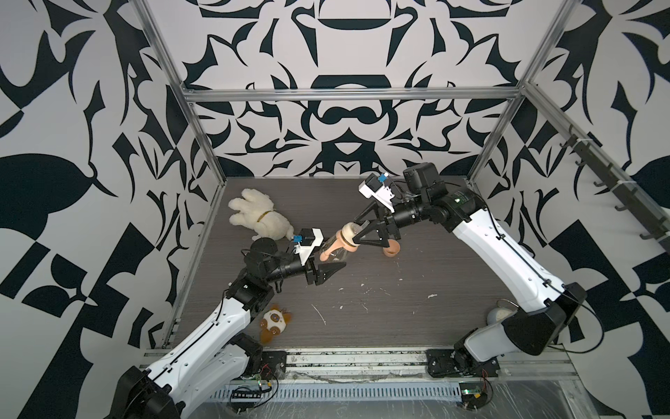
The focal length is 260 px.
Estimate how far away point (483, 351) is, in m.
0.61
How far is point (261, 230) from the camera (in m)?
0.95
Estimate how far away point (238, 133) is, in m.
1.08
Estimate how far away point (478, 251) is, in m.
0.49
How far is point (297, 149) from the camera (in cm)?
114.3
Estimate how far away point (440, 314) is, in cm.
85.2
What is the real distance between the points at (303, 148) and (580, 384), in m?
1.18
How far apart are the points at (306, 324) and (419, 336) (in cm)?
35.0
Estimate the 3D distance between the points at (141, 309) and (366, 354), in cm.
66.7
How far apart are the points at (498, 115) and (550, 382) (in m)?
0.90
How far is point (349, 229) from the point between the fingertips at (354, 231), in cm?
1.7
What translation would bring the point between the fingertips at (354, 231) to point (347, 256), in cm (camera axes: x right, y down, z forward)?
-1.7, 6.3, 2.1
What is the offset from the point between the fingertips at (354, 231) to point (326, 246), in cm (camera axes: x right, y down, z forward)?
-6.8, 4.7, 6.8
